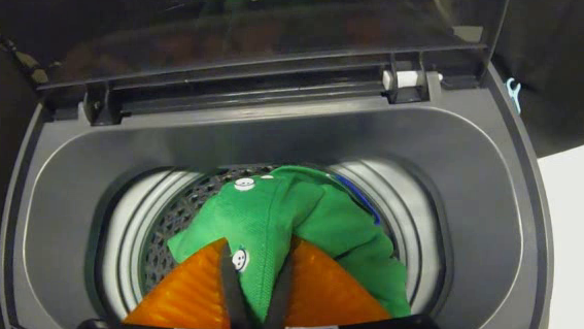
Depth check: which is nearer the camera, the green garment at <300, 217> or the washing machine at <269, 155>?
green garment
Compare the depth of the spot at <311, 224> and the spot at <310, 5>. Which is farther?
spot at <310, 5>
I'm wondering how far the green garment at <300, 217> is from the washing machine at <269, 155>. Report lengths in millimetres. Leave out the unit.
151
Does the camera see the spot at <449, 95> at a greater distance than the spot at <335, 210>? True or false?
True
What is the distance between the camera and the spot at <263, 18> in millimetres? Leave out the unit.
198
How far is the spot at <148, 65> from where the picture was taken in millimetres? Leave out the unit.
232
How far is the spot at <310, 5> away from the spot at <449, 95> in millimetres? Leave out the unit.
127
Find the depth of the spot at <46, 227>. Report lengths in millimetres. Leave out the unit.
236
